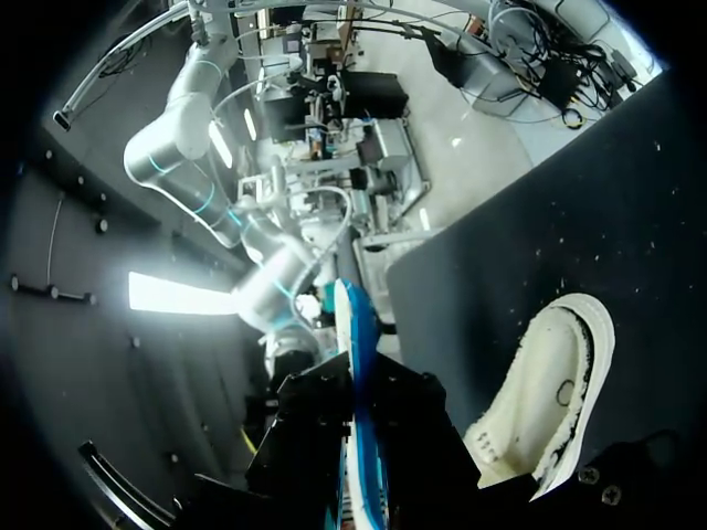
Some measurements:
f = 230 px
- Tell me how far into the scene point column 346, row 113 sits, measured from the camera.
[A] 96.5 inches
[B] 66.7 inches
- B
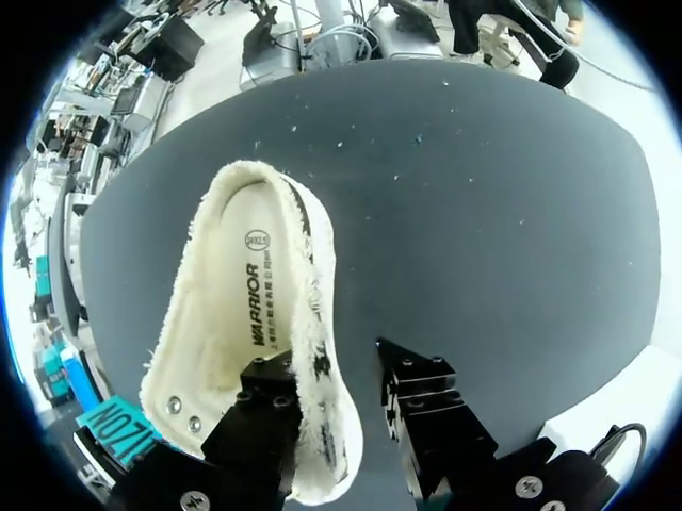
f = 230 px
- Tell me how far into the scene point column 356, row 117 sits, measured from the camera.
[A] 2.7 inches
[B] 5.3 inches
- B
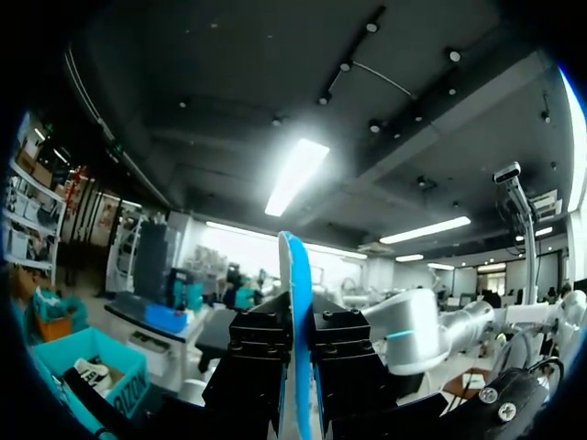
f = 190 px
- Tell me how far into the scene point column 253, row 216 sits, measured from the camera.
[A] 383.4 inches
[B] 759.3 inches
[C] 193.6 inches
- C
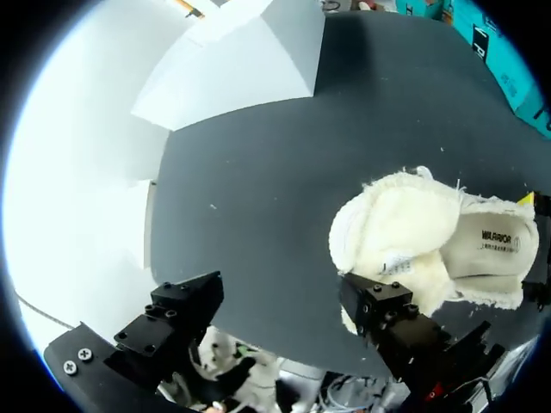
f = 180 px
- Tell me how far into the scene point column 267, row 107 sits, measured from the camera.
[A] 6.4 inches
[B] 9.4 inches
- B
